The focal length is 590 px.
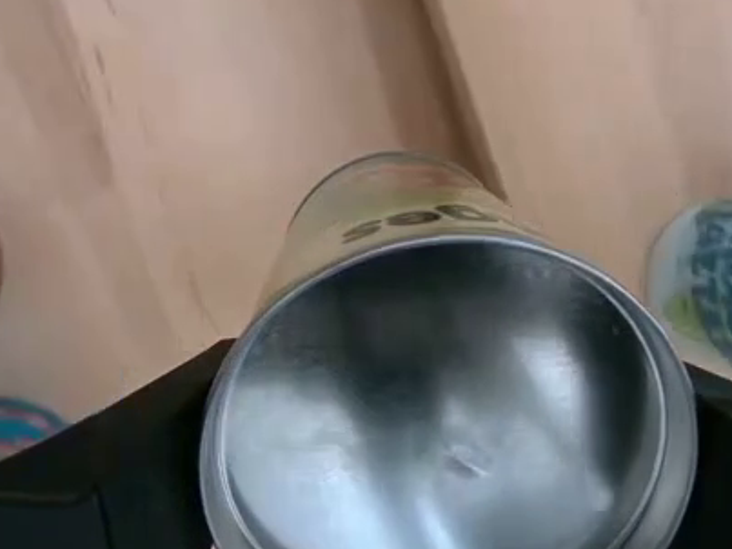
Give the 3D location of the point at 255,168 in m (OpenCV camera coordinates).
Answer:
(-0.044, -0.042, 0.235)

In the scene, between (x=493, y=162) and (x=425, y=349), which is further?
(x=493, y=162)

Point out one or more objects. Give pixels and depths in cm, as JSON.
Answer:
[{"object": "silver-topped can", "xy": [445, 409], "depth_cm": 8.6}]

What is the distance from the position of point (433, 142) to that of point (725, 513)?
0.194 metres

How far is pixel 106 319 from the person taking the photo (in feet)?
0.758

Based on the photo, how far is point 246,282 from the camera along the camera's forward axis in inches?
9.42

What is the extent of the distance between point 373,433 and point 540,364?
2.6 centimetres

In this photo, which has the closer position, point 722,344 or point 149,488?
point 149,488

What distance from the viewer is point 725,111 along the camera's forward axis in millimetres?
220

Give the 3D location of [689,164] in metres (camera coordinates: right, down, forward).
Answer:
(0.123, -0.042, 0.219)

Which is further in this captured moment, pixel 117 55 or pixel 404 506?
pixel 117 55

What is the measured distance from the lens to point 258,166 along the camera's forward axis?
235 millimetres

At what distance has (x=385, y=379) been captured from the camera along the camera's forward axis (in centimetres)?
8.5

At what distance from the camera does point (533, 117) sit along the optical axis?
0.676ft

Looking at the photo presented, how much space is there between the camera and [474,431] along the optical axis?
8.6 centimetres

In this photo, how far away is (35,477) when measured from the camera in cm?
6.0

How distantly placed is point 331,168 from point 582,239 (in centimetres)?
10.2

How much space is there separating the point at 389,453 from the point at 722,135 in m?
0.205
